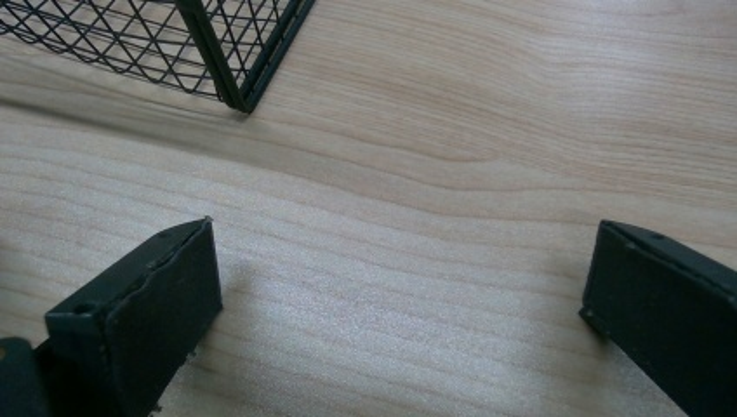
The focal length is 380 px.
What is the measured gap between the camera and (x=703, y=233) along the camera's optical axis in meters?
0.105

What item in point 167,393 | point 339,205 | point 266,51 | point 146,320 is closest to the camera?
point 146,320

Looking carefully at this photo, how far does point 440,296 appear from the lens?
0.097 meters

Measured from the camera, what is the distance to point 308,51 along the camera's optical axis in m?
0.136

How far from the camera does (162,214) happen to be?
108 millimetres

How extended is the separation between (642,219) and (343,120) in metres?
0.093

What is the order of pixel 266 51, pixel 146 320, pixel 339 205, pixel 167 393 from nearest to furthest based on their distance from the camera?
pixel 146 320 < pixel 167 393 < pixel 339 205 < pixel 266 51

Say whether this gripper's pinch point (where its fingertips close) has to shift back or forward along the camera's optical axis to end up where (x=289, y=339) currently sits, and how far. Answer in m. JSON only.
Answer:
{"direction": "back", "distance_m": 0.020}

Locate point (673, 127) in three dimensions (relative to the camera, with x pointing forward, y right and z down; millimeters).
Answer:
(121, 99, -27)

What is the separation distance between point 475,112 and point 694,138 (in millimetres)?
70

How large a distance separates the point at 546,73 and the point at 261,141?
3.95 inches

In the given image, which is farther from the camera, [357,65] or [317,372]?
[357,65]

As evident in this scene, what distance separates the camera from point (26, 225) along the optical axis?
10.6 cm

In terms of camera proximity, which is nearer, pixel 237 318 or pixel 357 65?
pixel 237 318

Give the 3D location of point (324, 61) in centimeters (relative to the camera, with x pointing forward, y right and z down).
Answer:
(13.4, -1.5, -5.3)

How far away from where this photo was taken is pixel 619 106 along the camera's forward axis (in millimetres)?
125

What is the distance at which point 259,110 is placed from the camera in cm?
12.4

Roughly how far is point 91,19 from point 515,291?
0.179 metres

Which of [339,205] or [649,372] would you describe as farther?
[339,205]

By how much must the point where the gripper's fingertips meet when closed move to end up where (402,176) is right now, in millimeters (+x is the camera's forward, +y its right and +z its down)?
(1, 2, -18)

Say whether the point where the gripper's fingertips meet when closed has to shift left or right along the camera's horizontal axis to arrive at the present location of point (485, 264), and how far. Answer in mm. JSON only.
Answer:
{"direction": "right", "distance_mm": 23}

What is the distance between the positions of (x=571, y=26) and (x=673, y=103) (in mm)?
45

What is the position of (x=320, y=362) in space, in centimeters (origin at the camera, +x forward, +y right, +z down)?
(9.0, -1.1, 3.7)

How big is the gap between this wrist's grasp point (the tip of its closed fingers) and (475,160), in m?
0.034

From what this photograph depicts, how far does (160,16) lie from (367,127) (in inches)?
3.75

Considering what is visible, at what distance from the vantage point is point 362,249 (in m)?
0.103

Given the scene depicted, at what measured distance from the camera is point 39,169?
4.50 inches
